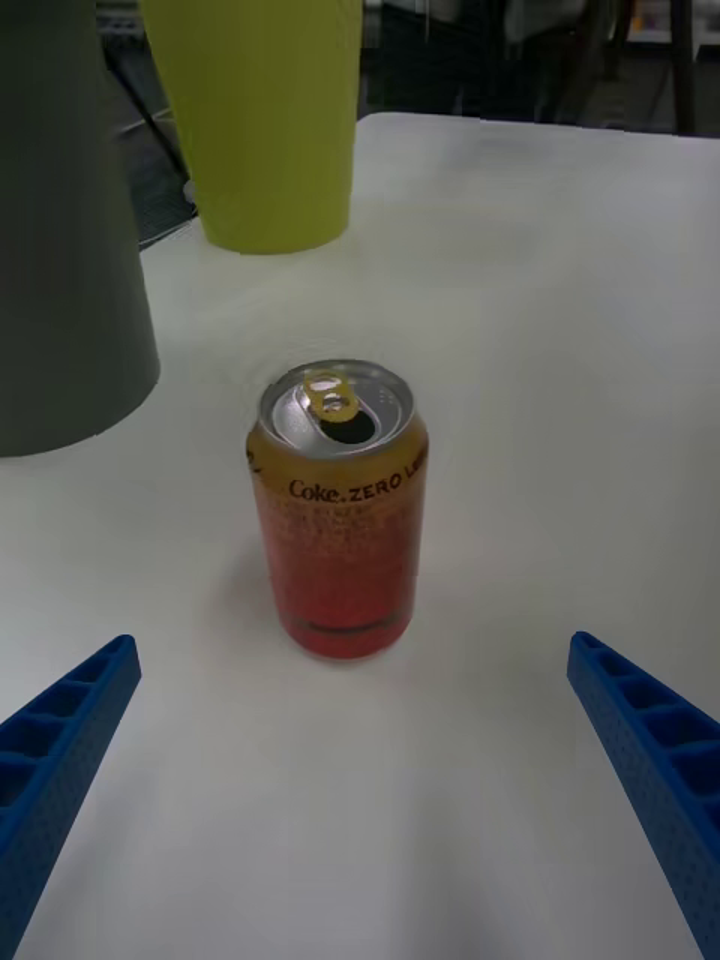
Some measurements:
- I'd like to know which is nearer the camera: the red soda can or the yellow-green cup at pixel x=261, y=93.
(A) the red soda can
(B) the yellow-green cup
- (A)
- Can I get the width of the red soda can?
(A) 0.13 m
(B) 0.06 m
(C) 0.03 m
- (B)
